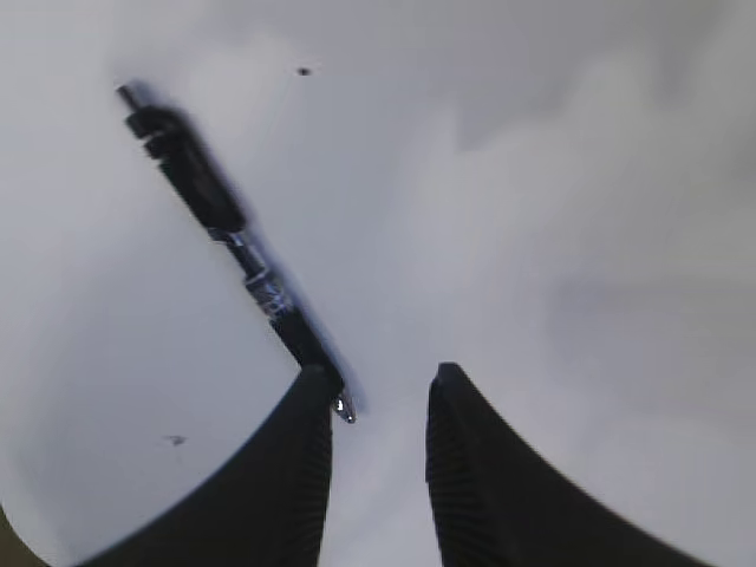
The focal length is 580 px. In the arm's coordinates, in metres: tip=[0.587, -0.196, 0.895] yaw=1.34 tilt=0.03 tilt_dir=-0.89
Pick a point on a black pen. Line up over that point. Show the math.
Black pen: pixel (171, 144)
Going straight down, the gripper lands at: (374, 213)
Offset right in the picture ≈ -0.067 m
Offset up in the picture ≈ 0.025 m
Picture right, in the arm's axes = (cos(yaw), sin(yaw)) = (cos(1.34), sin(1.34)) = (0.229, 0.973)
Picture up, in the arm's axes = (-sin(yaw), cos(yaw)) = (-0.973, 0.229)
Move = offset right * picture right + offset up * picture up = -0.067 * (0.229, 0.973) + 0.025 * (-0.973, 0.229) = (-0.040, -0.059) m
Target = tip + move = (0.587, -0.196) + (-0.040, -0.059) = (0.547, -0.255) m
Distance to move = sqrt((-0.040)^2 + (-0.059)^2) = 0.071 m
Lined up to begin with (within 0.02 m)? 0.071 >= 0.02, so no
